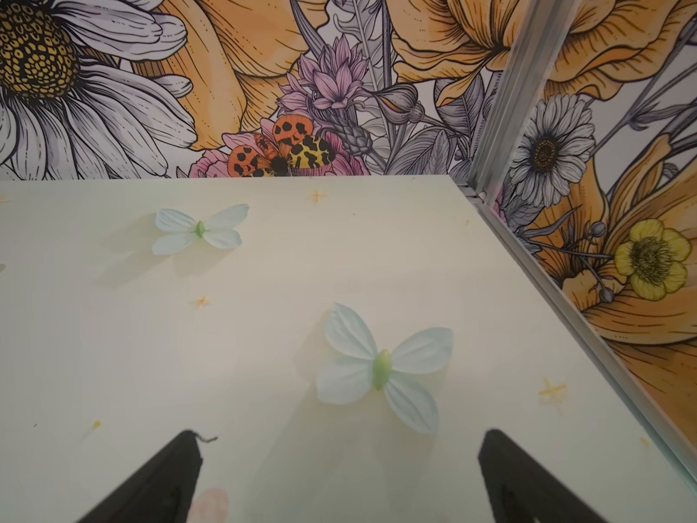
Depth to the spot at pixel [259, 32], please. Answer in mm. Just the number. 338
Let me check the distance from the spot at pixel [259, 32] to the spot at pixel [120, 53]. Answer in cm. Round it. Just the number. 16
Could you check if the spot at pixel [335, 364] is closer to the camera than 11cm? no
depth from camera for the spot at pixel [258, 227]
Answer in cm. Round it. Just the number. 34
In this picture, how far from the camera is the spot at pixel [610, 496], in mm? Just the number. 178
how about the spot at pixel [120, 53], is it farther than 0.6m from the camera no
